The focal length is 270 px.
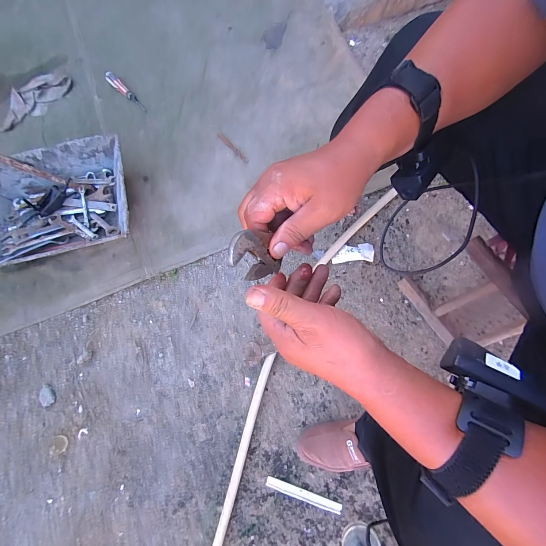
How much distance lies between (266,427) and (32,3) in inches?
59.00

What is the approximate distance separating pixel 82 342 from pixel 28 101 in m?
0.776

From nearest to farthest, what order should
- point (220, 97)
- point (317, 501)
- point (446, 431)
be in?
point (446, 431)
point (317, 501)
point (220, 97)

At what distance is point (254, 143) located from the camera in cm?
81.4

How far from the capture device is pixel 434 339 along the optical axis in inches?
26.85

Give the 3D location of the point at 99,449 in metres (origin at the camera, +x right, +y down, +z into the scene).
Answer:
(-0.413, 0.421, 0.649)

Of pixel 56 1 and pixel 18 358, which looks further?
pixel 56 1

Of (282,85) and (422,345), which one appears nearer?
(422,345)

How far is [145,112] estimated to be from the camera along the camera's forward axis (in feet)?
2.809

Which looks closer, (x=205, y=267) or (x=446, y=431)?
(x=446, y=431)

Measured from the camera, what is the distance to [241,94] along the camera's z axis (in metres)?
0.847

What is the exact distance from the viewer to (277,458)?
0.652 meters

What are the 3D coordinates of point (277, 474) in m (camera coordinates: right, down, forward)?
(0.010, 0.476, 0.642)

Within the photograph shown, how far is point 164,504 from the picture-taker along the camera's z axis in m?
0.623

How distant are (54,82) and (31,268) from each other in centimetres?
60.2

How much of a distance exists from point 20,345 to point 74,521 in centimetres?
43.9

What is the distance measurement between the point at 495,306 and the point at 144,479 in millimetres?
975

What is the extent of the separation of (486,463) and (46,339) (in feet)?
2.997

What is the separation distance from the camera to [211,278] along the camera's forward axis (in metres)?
0.750

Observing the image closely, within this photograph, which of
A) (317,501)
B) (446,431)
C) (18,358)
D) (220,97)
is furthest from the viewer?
(220,97)

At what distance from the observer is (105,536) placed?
60.3 centimetres

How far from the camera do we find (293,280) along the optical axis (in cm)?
28.9

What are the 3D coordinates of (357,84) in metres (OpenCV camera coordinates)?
(0.259, -0.577, 0.831)
